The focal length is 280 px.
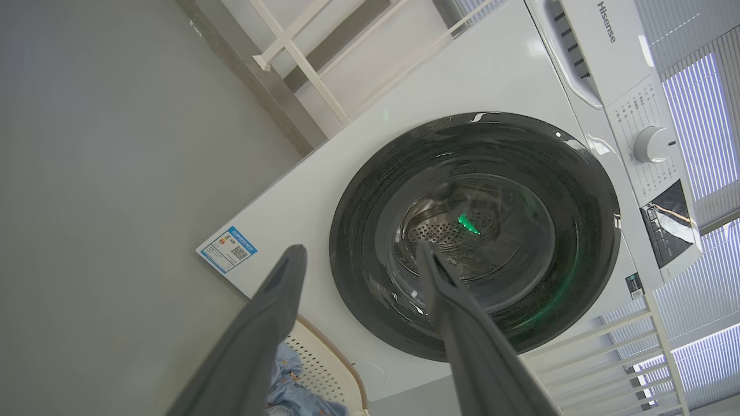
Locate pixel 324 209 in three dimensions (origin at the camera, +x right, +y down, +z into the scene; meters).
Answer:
(-0.071, 0.015, 0.467)

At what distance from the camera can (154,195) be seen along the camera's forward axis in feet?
1.80

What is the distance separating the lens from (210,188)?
67.5cm

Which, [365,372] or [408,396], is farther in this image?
[408,396]

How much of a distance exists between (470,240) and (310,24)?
0.88 m

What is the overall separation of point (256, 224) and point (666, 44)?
1.48 meters

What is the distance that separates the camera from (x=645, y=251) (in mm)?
459

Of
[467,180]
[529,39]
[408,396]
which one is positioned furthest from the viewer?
[408,396]

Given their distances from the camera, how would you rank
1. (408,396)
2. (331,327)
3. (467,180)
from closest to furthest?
(467,180) < (331,327) < (408,396)

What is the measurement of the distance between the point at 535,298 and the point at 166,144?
2.666ft

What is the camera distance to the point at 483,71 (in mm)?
360

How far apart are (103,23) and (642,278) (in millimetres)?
1283

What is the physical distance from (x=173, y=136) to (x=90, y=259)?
361 mm

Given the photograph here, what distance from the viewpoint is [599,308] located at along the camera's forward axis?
513 millimetres

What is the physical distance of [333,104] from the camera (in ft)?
2.97

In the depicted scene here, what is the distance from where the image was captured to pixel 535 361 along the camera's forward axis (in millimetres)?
1426

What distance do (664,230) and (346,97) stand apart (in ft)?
3.01

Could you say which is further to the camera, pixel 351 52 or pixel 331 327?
pixel 351 52

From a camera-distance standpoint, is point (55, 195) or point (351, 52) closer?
point (55, 195)

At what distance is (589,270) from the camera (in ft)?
1.44

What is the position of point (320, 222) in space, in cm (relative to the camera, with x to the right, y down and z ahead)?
(-8.0, 3.8, 47.8)

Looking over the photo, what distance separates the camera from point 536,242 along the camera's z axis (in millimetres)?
471

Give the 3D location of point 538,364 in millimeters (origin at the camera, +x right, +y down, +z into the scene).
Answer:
(867, 844, 1437)
